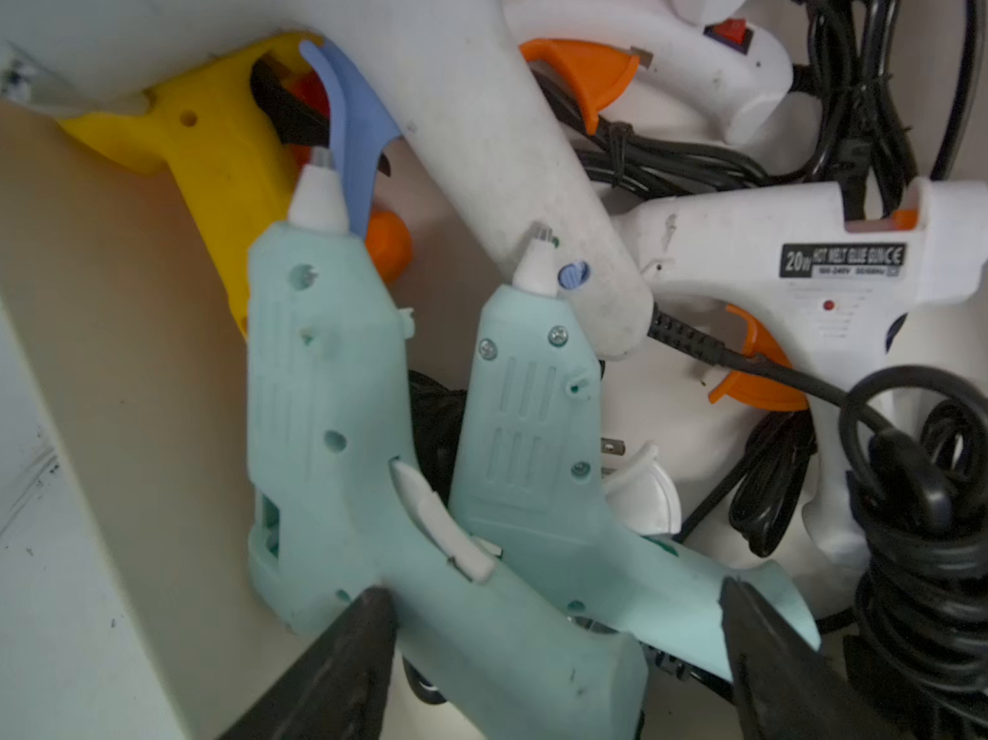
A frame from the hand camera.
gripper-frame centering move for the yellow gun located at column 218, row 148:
8.8 cm left / 8.3 cm up
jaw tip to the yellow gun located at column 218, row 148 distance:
13.7 cm
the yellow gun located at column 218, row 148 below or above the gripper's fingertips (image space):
above
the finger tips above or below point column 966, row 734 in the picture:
above
